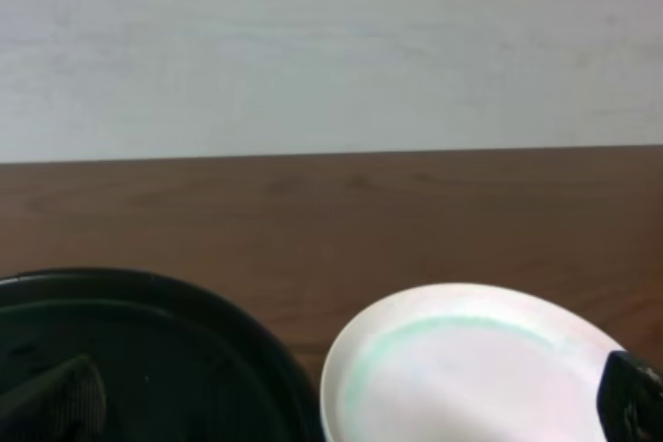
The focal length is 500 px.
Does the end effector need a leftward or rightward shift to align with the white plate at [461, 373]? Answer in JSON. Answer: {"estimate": "right"}
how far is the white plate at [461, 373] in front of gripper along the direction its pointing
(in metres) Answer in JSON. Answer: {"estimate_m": 0.177}
